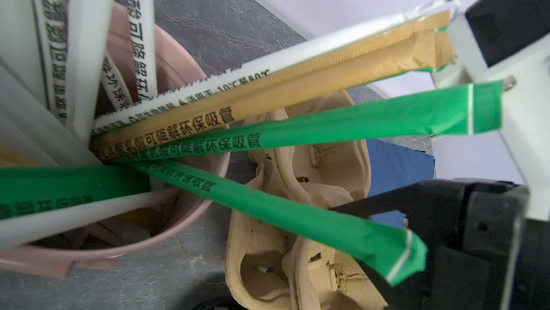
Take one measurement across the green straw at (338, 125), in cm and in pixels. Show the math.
True size ≈ 15.1 cm
Opposite edges: (145, 149), (501, 105)
Size in the image = √((501 − 145)² + (149 − 105)²) = 359 px
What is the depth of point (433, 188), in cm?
9.6
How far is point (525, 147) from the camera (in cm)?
8.8
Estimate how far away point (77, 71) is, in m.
0.094
